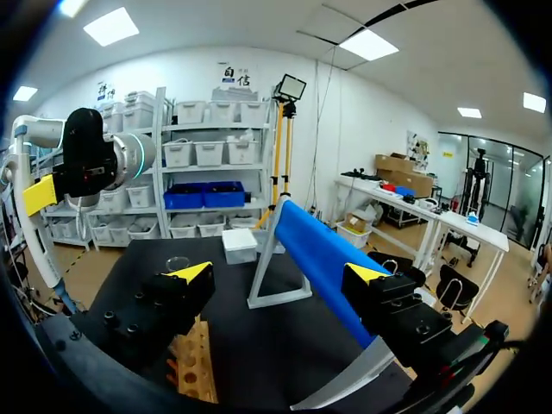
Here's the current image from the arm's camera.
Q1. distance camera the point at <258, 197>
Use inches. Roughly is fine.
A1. Roughly 85 in.

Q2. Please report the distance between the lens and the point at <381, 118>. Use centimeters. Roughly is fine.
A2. That's 282 cm.

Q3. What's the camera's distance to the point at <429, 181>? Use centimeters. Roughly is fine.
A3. Depth: 252 cm.

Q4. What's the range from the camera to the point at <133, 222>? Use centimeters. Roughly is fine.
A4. Maybe 162 cm.

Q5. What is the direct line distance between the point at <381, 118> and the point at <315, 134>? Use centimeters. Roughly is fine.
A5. About 160 cm, straight-line.

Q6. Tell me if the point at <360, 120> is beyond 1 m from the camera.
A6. Yes.

